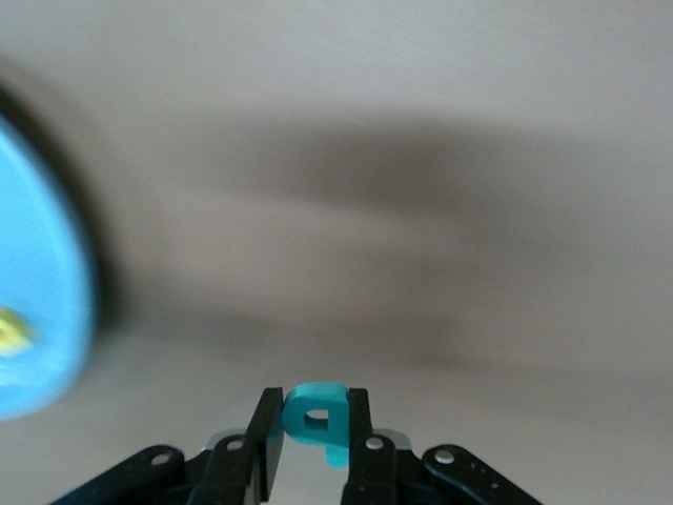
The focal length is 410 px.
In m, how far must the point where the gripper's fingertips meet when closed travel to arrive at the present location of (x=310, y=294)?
0.06

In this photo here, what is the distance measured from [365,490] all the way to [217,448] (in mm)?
49

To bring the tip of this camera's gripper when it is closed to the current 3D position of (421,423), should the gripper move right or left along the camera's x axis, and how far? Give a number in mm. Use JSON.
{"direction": "right", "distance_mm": 55}

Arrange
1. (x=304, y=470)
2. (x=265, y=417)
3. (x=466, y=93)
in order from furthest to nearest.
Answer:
(x=304, y=470), (x=466, y=93), (x=265, y=417)

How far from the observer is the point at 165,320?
0.21 m

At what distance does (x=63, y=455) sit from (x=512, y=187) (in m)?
0.31

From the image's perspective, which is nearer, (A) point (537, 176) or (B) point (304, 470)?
(A) point (537, 176)

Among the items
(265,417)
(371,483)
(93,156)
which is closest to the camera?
(371,483)

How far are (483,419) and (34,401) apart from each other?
0.24m

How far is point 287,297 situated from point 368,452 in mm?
101

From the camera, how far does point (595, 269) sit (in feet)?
0.59

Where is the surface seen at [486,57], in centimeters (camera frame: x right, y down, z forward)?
(5.5, -7.5, 15.3)

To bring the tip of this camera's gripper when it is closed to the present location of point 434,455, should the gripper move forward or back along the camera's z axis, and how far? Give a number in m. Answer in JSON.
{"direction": "back", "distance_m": 0.055}

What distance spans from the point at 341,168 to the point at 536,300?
0.354 feet

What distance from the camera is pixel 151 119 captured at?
0.575 ft

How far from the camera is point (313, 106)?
0.17 m

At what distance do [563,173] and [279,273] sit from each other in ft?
0.43

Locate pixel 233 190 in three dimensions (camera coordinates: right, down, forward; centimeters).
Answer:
(-4.8, -3.0, 18.4)

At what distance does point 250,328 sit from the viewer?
0.21 m

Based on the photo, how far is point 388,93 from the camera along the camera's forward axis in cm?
16.1

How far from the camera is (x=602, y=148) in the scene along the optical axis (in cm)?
16.0

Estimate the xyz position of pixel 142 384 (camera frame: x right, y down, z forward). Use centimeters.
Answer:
(-11.4, 7.3, 23.3)

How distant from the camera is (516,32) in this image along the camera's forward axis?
0.487ft

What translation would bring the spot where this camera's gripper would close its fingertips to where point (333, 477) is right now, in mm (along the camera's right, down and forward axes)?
(7, 70, 80)

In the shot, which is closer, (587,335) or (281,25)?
(281,25)

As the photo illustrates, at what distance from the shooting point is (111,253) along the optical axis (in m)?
0.20
